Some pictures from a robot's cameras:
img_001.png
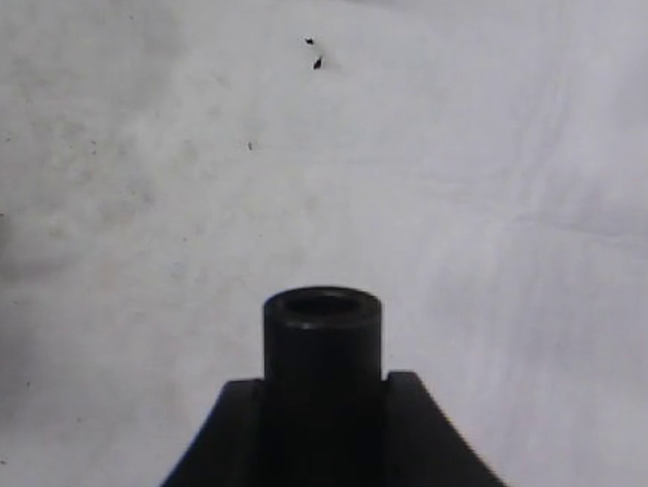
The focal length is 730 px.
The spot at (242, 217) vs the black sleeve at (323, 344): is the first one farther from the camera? Yes.
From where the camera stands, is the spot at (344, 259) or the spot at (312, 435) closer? spot at (312, 435)
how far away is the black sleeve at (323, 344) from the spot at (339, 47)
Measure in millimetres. 215
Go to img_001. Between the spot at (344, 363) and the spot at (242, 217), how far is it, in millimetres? 192
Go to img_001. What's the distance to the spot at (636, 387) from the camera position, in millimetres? 272
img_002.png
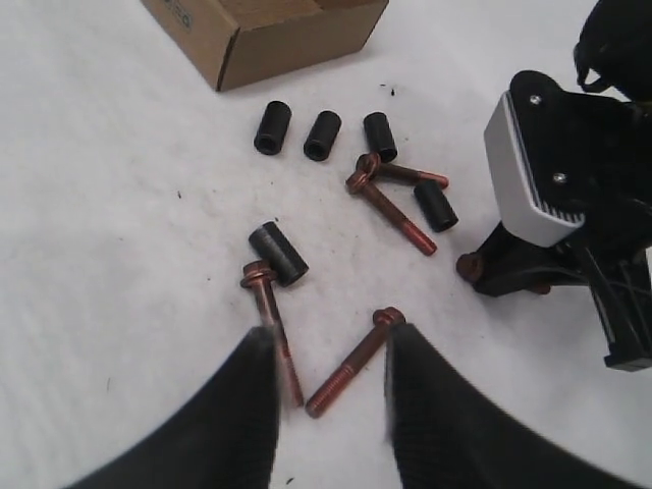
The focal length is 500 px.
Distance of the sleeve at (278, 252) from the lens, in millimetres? 266
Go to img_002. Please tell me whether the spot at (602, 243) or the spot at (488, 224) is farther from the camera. spot at (488, 224)
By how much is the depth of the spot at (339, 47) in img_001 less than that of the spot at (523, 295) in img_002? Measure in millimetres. 46
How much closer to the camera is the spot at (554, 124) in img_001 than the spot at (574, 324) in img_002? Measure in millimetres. 59
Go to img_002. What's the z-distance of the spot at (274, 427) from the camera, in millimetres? 110
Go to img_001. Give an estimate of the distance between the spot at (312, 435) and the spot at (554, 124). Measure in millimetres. 217
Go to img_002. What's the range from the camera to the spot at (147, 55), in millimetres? 319
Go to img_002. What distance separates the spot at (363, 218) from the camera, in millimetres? 319
